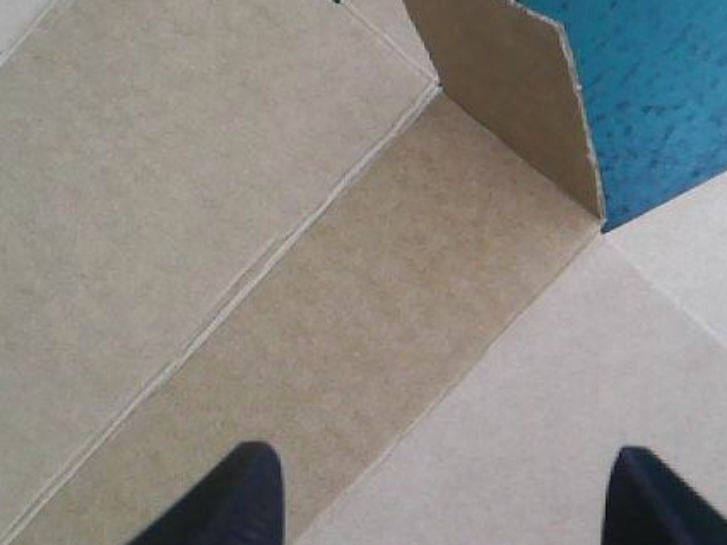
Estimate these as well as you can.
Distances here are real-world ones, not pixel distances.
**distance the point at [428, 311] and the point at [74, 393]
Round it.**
About 16 centimeters.

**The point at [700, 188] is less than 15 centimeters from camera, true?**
No.

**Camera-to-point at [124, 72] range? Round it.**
About 39 centimeters.

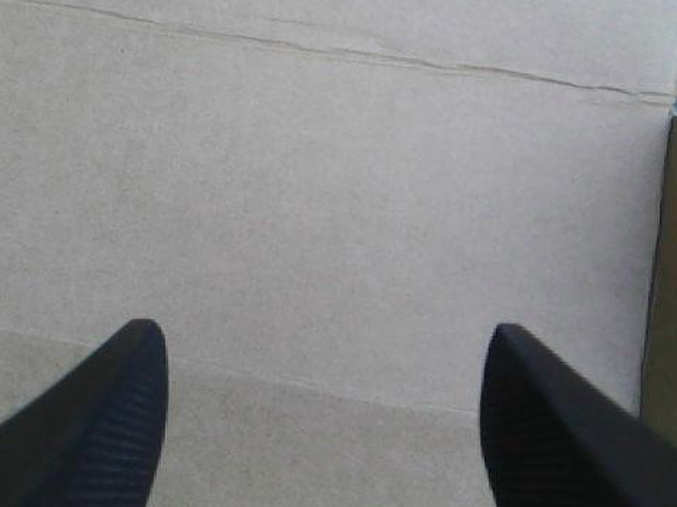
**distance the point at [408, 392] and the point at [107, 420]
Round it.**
About 15 centimeters.

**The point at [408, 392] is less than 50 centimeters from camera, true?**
Yes.

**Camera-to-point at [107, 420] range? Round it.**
About 9 centimeters.

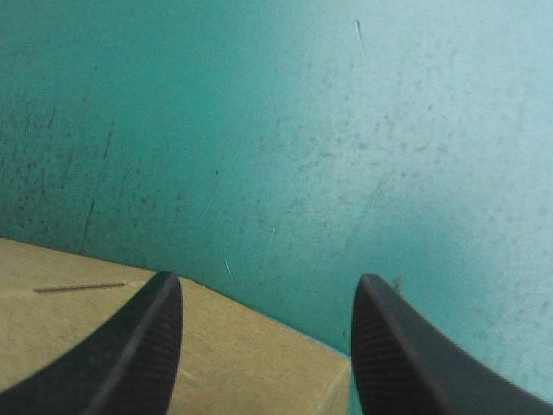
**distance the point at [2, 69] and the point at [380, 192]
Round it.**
About 27 centimeters.

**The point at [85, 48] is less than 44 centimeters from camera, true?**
Yes.

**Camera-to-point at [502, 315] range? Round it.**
About 25 centimeters.

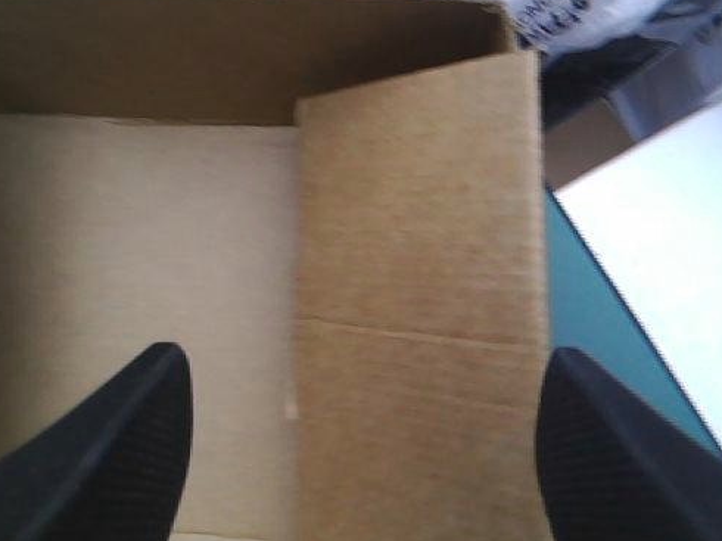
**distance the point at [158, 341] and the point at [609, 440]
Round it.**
About 24 centimeters.

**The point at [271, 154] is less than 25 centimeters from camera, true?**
No.

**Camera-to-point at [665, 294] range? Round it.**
About 38 centimeters.

